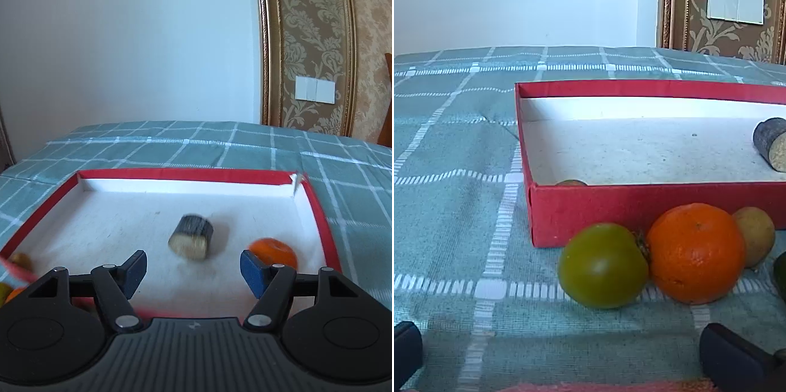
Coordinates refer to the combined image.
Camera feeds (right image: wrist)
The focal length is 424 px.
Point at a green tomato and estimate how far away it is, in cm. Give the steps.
Pixel: (603, 274)
Edge pixels: (562, 289), (641, 248)
Apparent size = sqrt((641 - 562)**2 + (289 - 248)**2) = 89 px
Actual size ~ 3.4 cm
Distance = focal length * actual size / apparent size = 424 * 3.4 / 89 = 16.2 cm
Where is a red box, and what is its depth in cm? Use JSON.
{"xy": [668, 198], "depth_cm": 19.1}
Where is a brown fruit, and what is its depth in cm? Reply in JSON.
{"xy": [756, 236], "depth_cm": 18.2}
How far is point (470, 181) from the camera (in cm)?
26.3
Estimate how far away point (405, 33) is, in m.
0.79
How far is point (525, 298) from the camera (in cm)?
17.6
